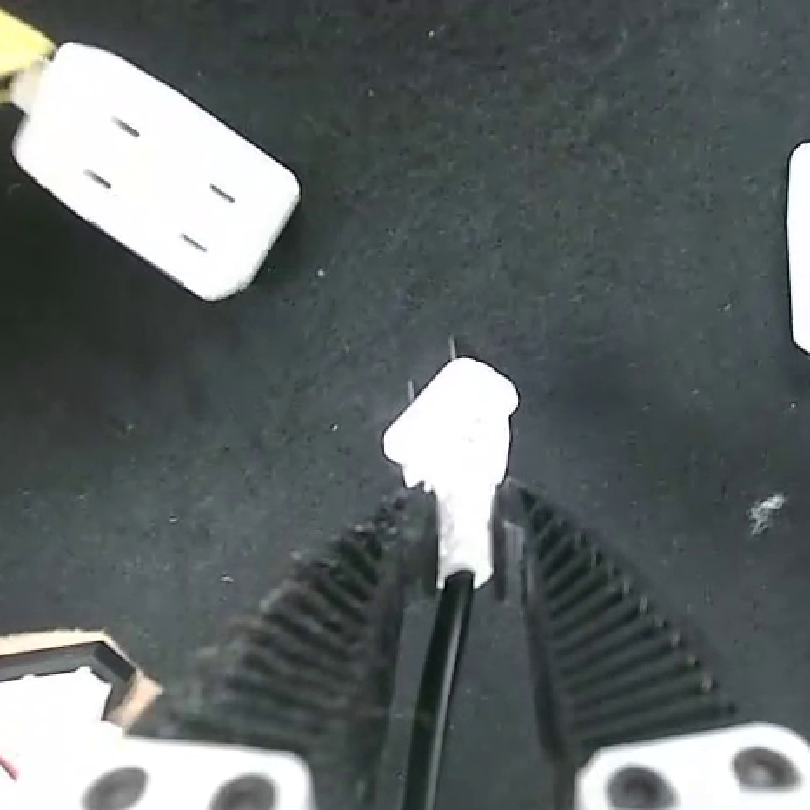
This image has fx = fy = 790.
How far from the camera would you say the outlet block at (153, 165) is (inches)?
6.2 in
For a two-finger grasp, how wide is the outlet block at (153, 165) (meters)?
0.032 m
